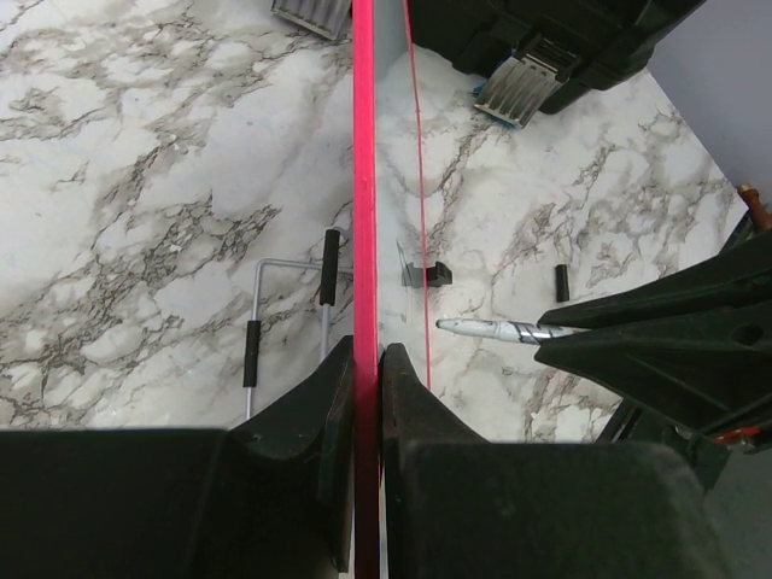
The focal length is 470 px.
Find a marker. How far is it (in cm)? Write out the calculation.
Location: (519, 332)
Endpoints: (435, 323), (563, 337)
Size in pixels = √((563 - 435)² + (337 - 323)²) = 129 px
Real size ≈ 6.0 cm
Distance = focal length · real size / size in pixels = 470 · 6.0 / 129 = 21.9 cm
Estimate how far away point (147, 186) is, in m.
0.370
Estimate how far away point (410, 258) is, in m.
0.445
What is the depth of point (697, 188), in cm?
63.8
